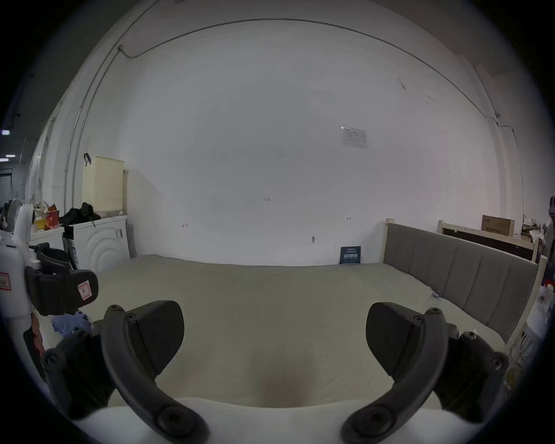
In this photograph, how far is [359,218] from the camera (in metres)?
1.16

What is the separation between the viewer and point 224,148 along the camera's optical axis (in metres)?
1.09

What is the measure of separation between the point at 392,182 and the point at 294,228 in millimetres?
919

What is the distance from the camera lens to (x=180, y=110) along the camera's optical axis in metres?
1.03

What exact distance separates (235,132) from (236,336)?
1.23 metres

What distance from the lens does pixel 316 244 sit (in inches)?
46.50

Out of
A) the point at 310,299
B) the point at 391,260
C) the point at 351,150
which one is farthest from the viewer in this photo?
the point at 351,150

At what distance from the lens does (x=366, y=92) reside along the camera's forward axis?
103.0 centimetres

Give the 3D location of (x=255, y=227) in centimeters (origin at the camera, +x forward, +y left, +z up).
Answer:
(115.9, 15.3, -3.3)

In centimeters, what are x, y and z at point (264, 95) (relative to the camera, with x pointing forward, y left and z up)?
(103.7, 10.3, 99.2)

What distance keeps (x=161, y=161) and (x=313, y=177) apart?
1236 mm

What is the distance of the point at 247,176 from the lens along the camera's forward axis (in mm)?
1119

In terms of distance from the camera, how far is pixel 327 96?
3.415ft

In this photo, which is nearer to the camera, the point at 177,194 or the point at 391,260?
the point at 391,260

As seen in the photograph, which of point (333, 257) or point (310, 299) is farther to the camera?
point (333, 257)

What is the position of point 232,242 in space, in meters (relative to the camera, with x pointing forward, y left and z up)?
(1.169, 0.329, -0.144)

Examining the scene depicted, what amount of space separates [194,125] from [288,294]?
1368 millimetres

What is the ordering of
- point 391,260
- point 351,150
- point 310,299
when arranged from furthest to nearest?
point 351,150, point 391,260, point 310,299

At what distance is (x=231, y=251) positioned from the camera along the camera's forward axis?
1176 mm

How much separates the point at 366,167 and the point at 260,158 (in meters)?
0.81

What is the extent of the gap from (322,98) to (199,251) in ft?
5.10

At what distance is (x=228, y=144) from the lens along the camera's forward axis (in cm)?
108.9

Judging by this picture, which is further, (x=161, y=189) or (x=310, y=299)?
(x=161, y=189)
